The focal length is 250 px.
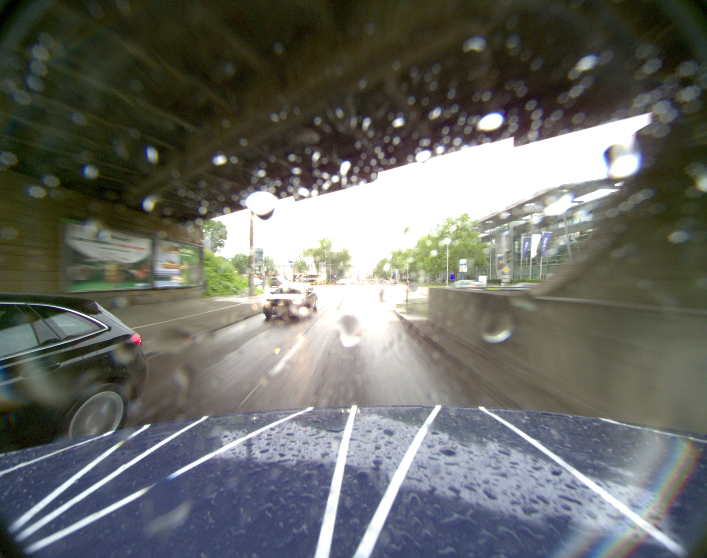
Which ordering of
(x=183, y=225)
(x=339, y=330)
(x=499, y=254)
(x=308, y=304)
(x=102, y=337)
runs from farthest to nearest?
(x=499, y=254), (x=183, y=225), (x=308, y=304), (x=339, y=330), (x=102, y=337)

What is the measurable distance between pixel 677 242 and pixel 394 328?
20.7 ft

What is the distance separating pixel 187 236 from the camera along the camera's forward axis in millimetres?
15617

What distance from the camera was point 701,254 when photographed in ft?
14.4

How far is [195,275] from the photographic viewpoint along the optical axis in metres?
16.4

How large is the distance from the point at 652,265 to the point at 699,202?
1.23 meters

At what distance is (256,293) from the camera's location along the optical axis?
2297cm

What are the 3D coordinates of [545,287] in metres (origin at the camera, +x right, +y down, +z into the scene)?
(3.77, 0.12, 4.90)

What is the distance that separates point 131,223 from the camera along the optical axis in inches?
459

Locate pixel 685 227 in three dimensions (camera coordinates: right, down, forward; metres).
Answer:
(5.84, -0.96, 4.38)

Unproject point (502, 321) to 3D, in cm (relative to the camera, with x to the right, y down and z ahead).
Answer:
(217, 58, 364)

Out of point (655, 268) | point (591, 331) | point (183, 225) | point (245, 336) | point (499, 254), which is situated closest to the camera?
point (591, 331)

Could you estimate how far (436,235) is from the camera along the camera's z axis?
68.3m

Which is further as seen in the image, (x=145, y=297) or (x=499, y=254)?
(x=499, y=254)

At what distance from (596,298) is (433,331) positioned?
339 cm

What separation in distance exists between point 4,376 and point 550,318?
4813mm

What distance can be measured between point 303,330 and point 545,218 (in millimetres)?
69961

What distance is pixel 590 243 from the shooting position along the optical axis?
189 inches

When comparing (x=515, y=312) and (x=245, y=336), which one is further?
(x=245, y=336)

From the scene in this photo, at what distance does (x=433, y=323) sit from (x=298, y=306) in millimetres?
5336

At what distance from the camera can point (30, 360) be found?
1903 millimetres

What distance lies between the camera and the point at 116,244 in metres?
10.9

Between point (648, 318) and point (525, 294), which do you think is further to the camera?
point (525, 294)
